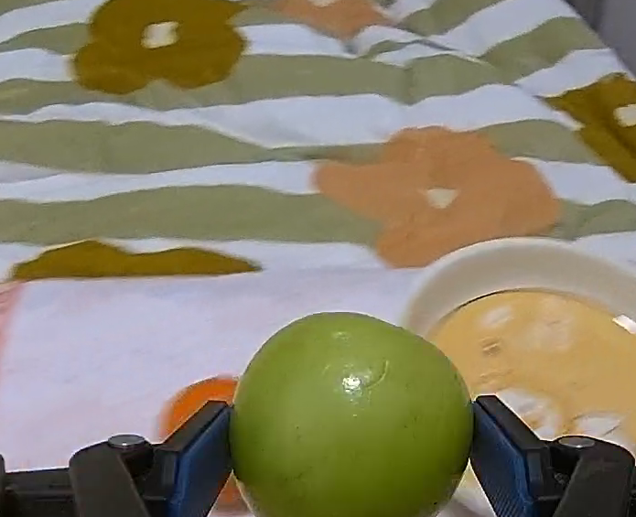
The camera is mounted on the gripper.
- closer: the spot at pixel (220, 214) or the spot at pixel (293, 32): The spot at pixel (220, 214).
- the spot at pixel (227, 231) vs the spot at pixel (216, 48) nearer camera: The spot at pixel (227, 231).
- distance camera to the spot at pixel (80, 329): 367 mm.
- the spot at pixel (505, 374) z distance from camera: 359 mm.
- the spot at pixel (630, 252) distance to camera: 712 mm.
